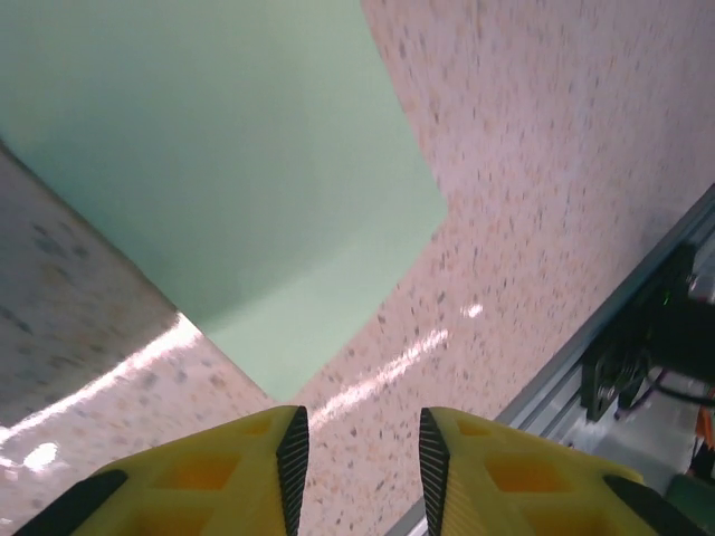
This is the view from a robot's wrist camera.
Is it pixel (292, 459) or pixel (489, 45) that's closer to the camera? Reply in plain English. Answer: Pixel (292, 459), I think.
Work out how far pixel (305, 162) is from the camera's viewpoint. No need to be exact. Reply in plain English. Answer: Maybe 126 millimetres.
Pixel (305, 162) to pixel (413, 270), how far? No need to be exact. Reply in plain English. Answer: About 64 millimetres, straight-line.
When you look at this picture and think about how far things are from the camera, which would you say is nearer, pixel (613, 258) or pixel (93, 383)? Reply in plain English. Answer: Pretty sure it's pixel (93, 383).
